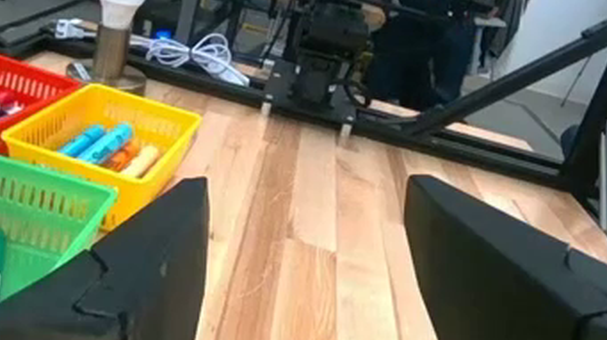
Is the blue marker at <116, 137> less than 0.3 m from the gripper's fingertips? -> no
